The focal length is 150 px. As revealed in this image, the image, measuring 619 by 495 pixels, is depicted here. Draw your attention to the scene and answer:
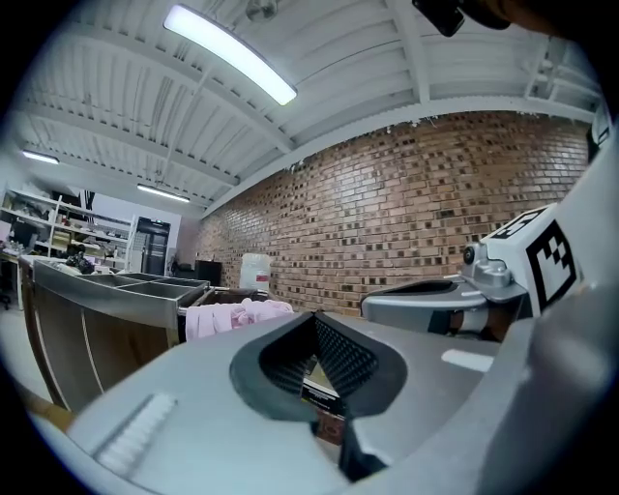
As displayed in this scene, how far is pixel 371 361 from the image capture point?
5.3 centimetres

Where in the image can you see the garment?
(233,315)

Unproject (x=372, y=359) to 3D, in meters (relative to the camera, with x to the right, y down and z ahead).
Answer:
(0.028, 0.053, 0.053)

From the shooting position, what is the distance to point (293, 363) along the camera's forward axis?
79mm

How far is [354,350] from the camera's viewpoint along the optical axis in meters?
0.065

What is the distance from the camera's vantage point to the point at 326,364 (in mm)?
88

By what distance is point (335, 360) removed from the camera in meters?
0.079

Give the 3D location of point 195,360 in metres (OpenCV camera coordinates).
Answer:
(-0.052, 0.054, 0.045)

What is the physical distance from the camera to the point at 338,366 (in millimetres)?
75

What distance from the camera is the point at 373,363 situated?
51mm

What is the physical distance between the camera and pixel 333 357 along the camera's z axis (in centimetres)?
8.1
